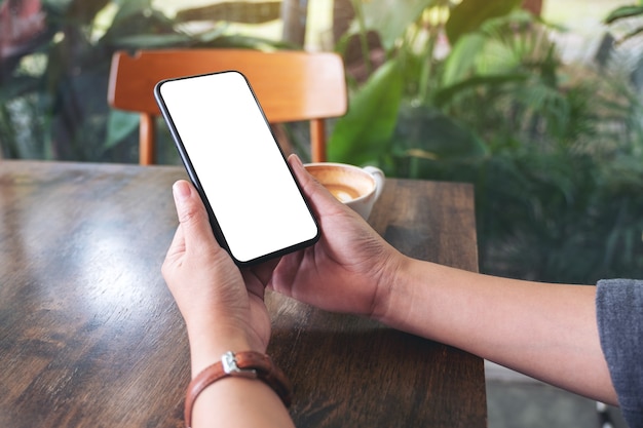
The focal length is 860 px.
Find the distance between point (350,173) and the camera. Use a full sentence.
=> The depth at point (350,173) is 81.9 cm.
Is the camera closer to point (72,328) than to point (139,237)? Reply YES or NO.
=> YES
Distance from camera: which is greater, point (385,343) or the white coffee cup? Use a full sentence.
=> From the camera's viewpoint, the farther of point (385,343) and the white coffee cup is the white coffee cup.
